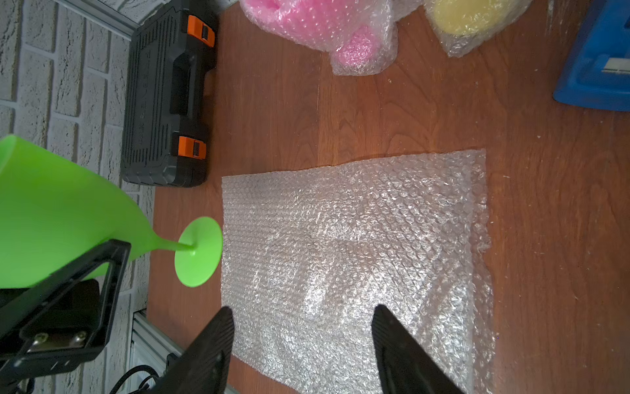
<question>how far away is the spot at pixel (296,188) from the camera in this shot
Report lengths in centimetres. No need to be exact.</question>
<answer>34</answer>
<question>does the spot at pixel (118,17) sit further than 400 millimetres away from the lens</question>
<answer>yes</answer>
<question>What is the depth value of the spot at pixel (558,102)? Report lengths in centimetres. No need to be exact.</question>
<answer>19</answer>
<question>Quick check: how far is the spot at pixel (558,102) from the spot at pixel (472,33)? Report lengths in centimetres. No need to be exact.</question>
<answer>10</answer>
